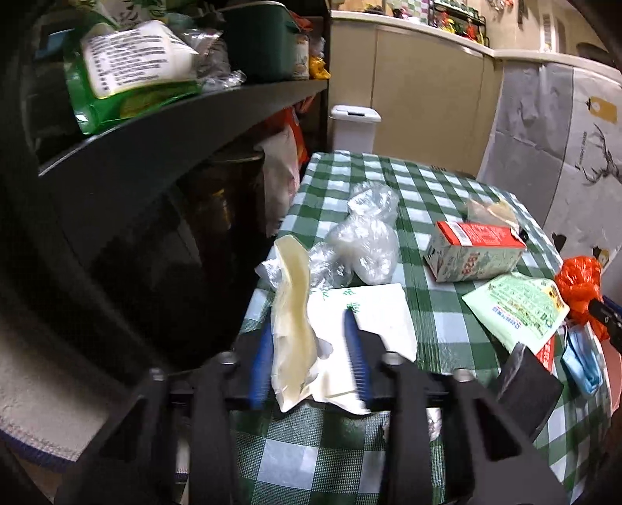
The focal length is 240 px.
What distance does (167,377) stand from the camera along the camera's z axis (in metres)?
0.065

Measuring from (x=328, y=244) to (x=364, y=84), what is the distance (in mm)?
1030

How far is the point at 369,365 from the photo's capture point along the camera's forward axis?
3.03 inches

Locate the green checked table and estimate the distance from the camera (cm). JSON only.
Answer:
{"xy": [447, 311], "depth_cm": 18.5}

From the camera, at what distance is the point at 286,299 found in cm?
11.3

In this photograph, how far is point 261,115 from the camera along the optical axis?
207 mm

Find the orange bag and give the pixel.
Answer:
(579, 284)

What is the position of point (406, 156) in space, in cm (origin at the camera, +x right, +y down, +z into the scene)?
(48.5, -49.7, 109.1)

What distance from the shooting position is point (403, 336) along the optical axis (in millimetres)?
150

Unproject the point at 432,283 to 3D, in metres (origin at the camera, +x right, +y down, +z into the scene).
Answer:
(0.117, 0.029, 0.210)

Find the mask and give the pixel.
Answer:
(583, 361)

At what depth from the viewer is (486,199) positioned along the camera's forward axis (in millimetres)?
367

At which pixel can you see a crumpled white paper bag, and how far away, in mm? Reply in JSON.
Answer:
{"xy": [296, 330], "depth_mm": 110}

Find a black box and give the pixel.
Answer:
(529, 389)

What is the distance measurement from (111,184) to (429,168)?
0.527m

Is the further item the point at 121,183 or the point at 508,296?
the point at 508,296

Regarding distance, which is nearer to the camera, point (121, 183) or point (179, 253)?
point (121, 183)

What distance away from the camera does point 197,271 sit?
1.166 ft

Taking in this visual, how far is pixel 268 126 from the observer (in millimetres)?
503

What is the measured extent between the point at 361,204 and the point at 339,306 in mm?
112

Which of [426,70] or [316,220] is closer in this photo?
[316,220]

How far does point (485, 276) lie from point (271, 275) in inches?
8.81
